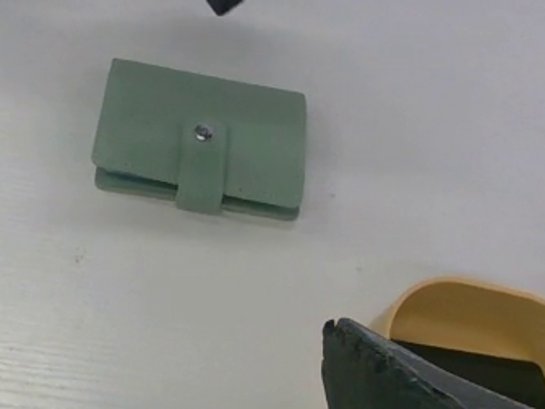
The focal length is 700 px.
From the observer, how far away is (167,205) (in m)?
0.343

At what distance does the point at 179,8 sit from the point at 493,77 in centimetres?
19.6

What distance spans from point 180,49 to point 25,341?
7.58 inches

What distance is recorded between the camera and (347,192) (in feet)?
1.257

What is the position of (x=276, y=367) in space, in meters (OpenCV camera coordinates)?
(0.001, 0.073, 0.317)

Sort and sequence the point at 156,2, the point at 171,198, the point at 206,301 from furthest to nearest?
the point at 156,2 → the point at 171,198 → the point at 206,301

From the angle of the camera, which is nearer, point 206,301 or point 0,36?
point 206,301

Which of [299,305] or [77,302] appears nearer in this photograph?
[77,302]

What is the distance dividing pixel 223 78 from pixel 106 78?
6.2cm

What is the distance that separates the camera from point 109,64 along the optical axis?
37.8 centimetres

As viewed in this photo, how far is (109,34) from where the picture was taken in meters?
0.388

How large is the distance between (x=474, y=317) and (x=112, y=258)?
0.543 ft

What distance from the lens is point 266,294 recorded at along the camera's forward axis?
1.101 feet

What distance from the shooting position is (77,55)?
374mm

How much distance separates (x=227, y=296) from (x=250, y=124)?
90 mm

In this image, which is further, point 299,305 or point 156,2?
point 156,2

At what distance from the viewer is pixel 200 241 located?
339mm

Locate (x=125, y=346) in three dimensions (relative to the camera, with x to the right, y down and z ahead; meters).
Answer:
(-0.064, 0.062, 0.299)

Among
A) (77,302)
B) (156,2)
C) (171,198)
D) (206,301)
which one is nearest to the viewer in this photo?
(77,302)

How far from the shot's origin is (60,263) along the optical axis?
1.012 feet

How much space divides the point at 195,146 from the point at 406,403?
245 millimetres

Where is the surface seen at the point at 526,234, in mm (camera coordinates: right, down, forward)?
(131, 17, 406)

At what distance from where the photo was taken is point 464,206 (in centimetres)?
40.3
